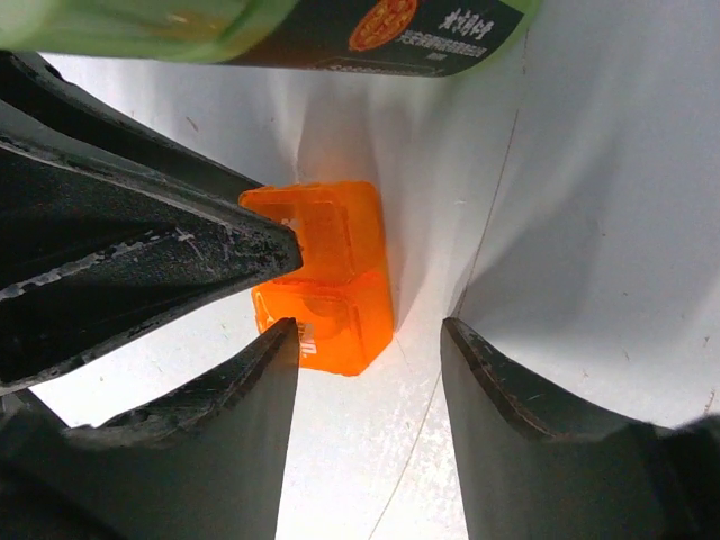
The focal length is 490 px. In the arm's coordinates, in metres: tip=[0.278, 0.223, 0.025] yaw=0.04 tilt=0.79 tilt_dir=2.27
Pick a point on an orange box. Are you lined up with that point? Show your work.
Orange box: at (333, 293)
Going straight down, the gripper lands at: (370, 327)
Error right in the picture ~ -0.008 m
Error up in the picture ~ 0.012 m
Picture right, in the arm's axes = (cos(yaw), sin(yaw)) = (cos(0.04), sin(0.04)) = (0.999, 0.040)
Picture up, in the arm's axes = (-sin(yaw), cos(yaw)) = (-0.040, 0.999)
Move = error right * picture right + error up * picture up = -0.008 * (0.999, 0.040) + 0.012 * (-0.040, 0.999) = (-0.008, 0.012) m
New position = tip + move = (0.278, 0.223) + (-0.008, 0.012) = (0.270, 0.235) m
Length of the move = sqrt((-0.008)**2 + 0.012**2) = 0.014 m
Lined up (within 0.02 m)? 0.014 < 0.02, so yes
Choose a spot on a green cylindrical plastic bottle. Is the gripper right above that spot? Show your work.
Green cylindrical plastic bottle: at (425, 38)
Going straight down, the gripper lands at: (370, 327)
Error right in the picture ~ 0.033 m
Error up in the picture ~ 0.074 m
Picture right, in the arm's axes = (cos(yaw), sin(yaw)) = (cos(0.04), sin(0.04)) = (0.999, 0.040)
Picture up, in the arm's axes = (-sin(yaw), cos(yaw)) = (-0.040, 0.999)
Move = error right * picture right + error up * picture up = 0.033 * (0.999, 0.040) + 0.074 * (-0.040, 0.999) = (0.030, 0.075) m
New position = tip + move = (0.278, 0.223) + (0.030, 0.075) = (0.308, 0.298) m
Length of the move = sqrt(0.030**2 + 0.075**2) = 0.081 m
Lined up (within 0.02 m)? 0.081 >= 0.02, so no
